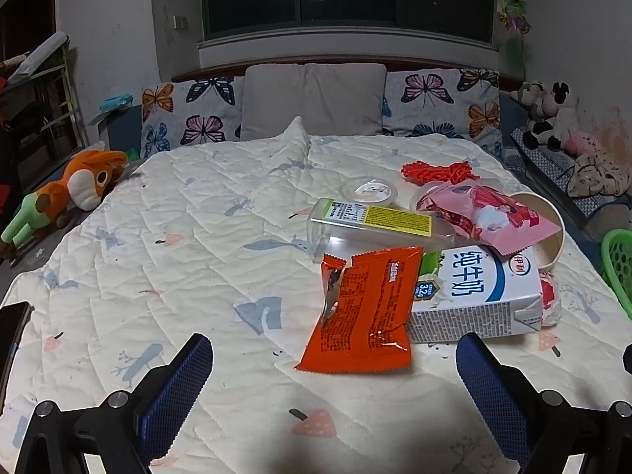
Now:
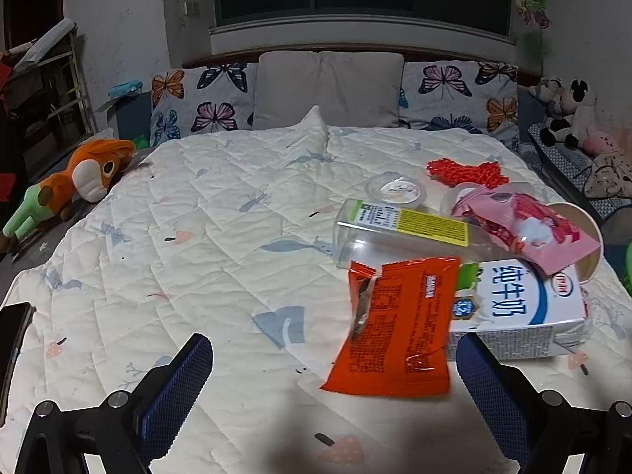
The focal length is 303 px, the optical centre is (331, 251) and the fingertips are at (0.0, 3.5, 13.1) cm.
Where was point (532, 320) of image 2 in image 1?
[489, 297]
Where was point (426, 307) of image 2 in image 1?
[389, 290]
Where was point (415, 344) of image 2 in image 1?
[377, 322]
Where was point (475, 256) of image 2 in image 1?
[438, 244]
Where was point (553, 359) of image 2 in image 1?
[522, 339]
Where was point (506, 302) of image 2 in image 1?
[465, 283]
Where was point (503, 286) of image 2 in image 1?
[463, 269]
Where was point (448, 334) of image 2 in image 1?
[410, 313]
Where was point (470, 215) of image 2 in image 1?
[434, 209]
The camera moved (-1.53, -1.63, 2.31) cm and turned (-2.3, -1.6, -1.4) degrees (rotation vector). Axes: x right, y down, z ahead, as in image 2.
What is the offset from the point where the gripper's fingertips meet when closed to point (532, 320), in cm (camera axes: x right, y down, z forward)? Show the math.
Same point in image 1: (489, 297)
Lens distortion: too large to triangulate
Depth ≈ 15.1 cm
Right of the camera ≈ 12.3 cm
Down from the camera ≈ 4.2 cm
From the fingertips = (right, down, depth) - fingertips = (12.3, 4.2, 15.1) - (0.0, 3.5, 13.1) = (12.3, 0.7, 2.0) cm
Would the fingertips close on that exact spot? no
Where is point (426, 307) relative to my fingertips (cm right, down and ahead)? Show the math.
Same point in image 1: (389, 290)
Lens distortion: too large to triangulate
Depth ≈ 18.8 cm
Right of the camera ≈ 6.3 cm
Down from the camera ≈ 3.7 cm
From the fingertips = (right, down, depth) - fingertips = (6.3, 3.7, 18.8) - (0.0, 3.5, 13.1) = (6.3, 0.2, 5.7) cm
Would the fingertips close on that exact spot? no
